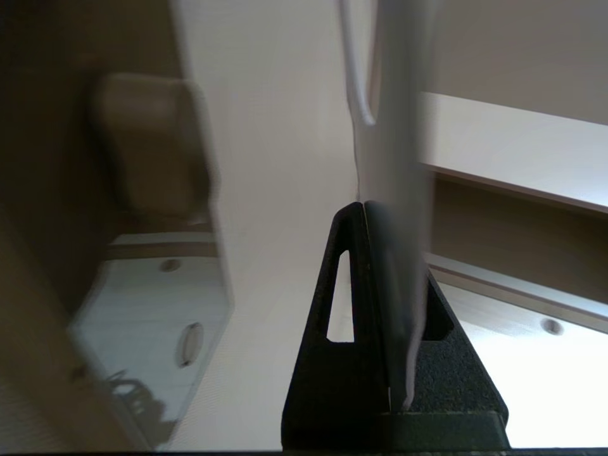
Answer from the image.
Estimate the camera's range to the spot at pixel (570, 164).
107.1 centimetres.

Checking: how far is the spot at pixel (444, 142) from my camera right now?
116.5 centimetres.

I'd like the distance from the camera to the spot at pixel (597, 106).
119.6 centimetres.

Which of the spot at pixel (517, 175) and the spot at pixel (490, 28) is the camera farther from?
The spot at pixel (490, 28).

Find the distance between the spot at pixel (465, 258) and the camera.
126.9 centimetres.

